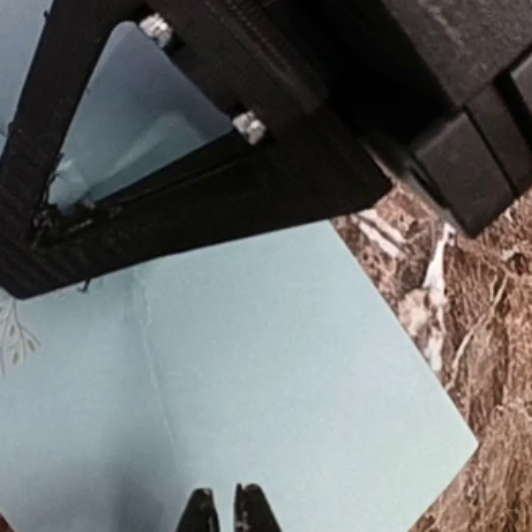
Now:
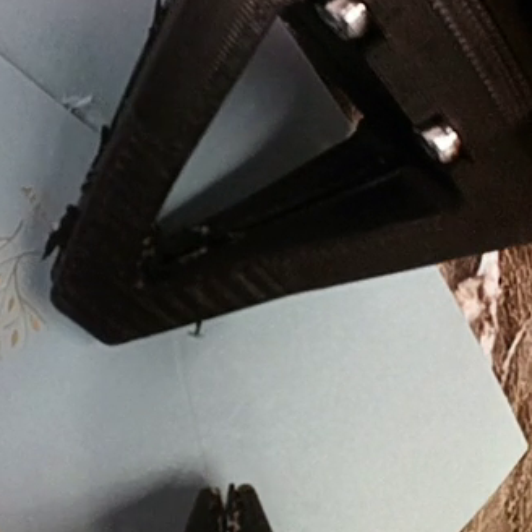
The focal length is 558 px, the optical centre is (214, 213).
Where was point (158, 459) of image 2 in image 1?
[146, 440]
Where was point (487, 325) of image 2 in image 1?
[434, 329]
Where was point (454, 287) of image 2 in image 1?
[401, 297]
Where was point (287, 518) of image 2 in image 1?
hidden
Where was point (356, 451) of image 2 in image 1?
[316, 436]
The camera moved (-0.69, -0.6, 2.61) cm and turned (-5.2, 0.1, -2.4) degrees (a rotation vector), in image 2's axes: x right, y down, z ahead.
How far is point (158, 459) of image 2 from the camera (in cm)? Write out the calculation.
Same point in image 1: (146, 440)
Lens distortion: too large to triangulate
Depth ≈ 9.6 cm
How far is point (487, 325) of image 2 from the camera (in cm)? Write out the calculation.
Same point in image 1: (434, 329)
Lens distortion: too large to triangulate
Depth ≈ 13.1 cm
